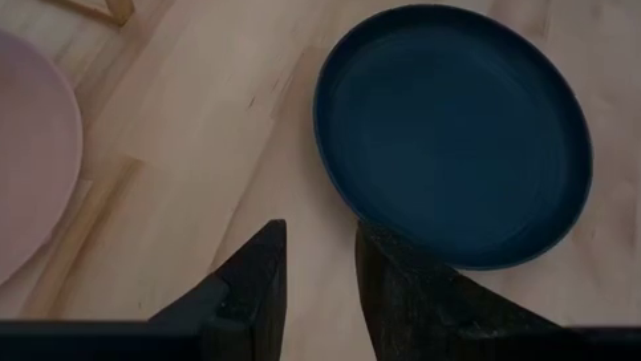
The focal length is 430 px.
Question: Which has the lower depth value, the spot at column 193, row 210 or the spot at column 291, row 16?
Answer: spot at column 193, row 210

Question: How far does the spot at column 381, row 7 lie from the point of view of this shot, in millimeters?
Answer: 361

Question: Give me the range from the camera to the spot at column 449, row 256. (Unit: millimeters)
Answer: 281

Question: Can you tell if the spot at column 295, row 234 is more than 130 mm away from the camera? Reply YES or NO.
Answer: YES.

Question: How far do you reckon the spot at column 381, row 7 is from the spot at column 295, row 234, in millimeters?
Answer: 207

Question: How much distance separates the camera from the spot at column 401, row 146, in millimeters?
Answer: 310

